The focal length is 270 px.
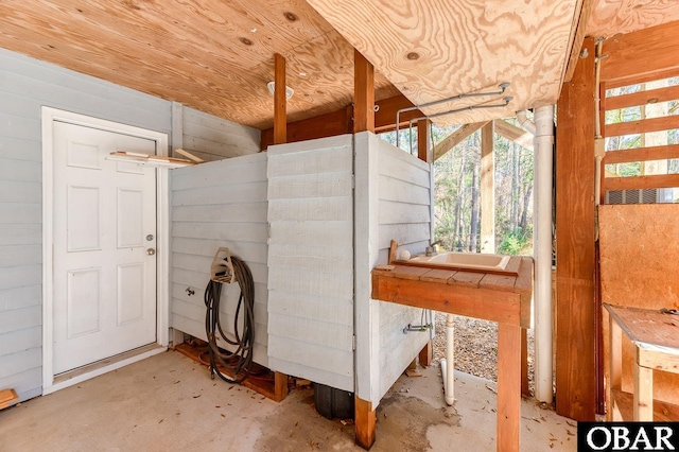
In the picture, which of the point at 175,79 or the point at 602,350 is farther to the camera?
the point at 175,79

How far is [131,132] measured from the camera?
2.59 meters

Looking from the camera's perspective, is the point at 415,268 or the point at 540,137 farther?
the point at 540,137

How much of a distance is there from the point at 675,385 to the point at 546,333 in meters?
0.58

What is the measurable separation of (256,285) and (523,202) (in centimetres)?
719

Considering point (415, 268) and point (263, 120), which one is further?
point (263, 120)

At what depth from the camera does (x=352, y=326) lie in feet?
5.25

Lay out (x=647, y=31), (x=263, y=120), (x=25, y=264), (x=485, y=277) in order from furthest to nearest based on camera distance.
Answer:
(x=263, y=120) → (x=25, y=264) → (x=647, y=31) → (x=485, y=277)

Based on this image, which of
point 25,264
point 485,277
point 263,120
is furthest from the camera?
point 263,120

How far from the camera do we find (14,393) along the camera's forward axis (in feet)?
6.30

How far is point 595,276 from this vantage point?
1.76 meters

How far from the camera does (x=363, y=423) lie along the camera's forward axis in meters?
1.58

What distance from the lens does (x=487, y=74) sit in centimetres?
153

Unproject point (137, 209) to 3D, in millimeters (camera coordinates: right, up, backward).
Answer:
(-1987, 162, -2695)

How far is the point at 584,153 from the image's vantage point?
5.85ft

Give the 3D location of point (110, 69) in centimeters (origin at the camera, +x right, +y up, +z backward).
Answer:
(-186, 127, -223)

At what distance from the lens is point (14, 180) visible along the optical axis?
198 centimetres

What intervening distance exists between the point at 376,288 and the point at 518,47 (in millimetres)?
1355

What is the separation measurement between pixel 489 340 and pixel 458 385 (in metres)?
1.02

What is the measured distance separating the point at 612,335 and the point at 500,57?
1.56 metres

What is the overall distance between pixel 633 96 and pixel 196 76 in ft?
10.5

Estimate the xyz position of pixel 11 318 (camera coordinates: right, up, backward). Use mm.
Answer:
(-2346, -663, -1958)

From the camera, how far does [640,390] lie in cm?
107
